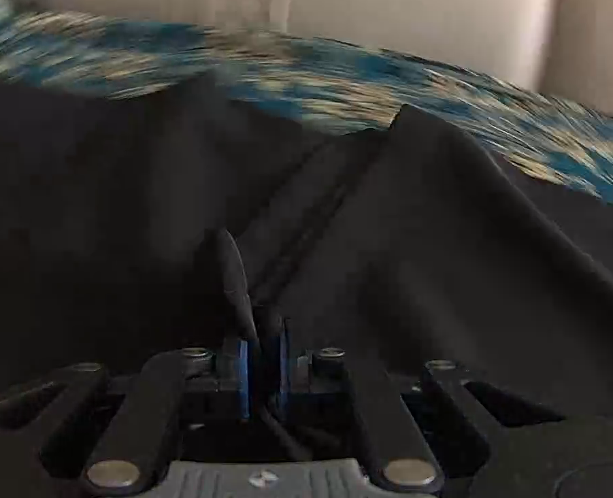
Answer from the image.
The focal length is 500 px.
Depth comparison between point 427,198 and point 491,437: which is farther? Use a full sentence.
Out of point 427,198 and point 491,437, the one further from the camera is point 427,198.

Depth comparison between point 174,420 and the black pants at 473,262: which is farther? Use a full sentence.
Out of point 174,420 and the black pants at 473,262, the one further from the camera is the black pants at 473,262.

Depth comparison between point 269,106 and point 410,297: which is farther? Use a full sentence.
Out of point 269,106 and point 410,297, the one further from the camera is point 269,106.

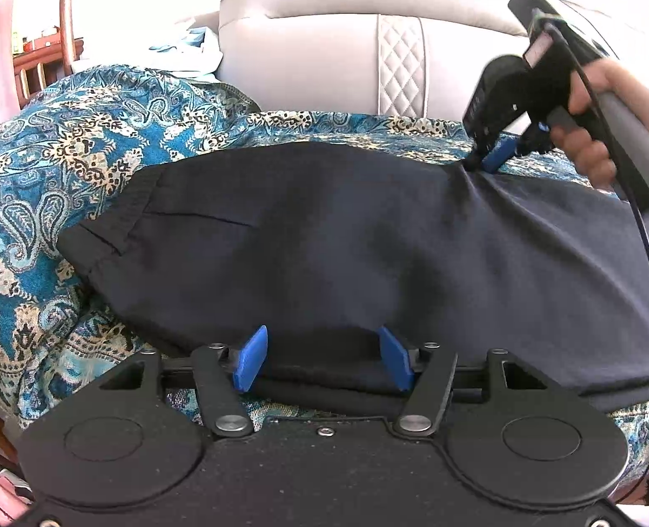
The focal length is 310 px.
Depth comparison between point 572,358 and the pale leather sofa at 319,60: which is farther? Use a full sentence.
Out of point 572,358 and the pale leather sofa at 319,60, the one further from the camera is the pale leather sofa at 319,60.

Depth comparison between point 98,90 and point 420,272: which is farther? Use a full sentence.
Out of point 98,90 and point 420,272, the one further from the camera is point 98,90.

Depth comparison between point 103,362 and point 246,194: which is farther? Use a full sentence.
Out of point 103,362 and point 246,194, the one further from the camera is point 246,194.

